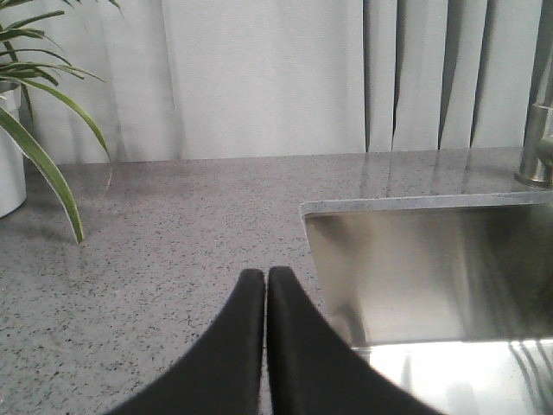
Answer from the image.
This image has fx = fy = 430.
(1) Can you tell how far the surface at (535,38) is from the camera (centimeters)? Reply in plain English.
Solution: About 59.4 centimetres from the camera.
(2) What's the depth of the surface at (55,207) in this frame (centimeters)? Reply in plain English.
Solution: The camera is 50.7 centimetres from the surface at (55,207).
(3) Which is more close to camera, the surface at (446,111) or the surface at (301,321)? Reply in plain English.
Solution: The surface at (301,321) is closest.
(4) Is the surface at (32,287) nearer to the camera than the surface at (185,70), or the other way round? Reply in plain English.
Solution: The surface at (32,287) is closest.
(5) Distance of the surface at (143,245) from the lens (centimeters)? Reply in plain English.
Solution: Roughly 41.3 centimetres.
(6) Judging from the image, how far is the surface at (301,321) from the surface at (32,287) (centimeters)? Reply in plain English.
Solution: Roughly 34.0 centimetres.
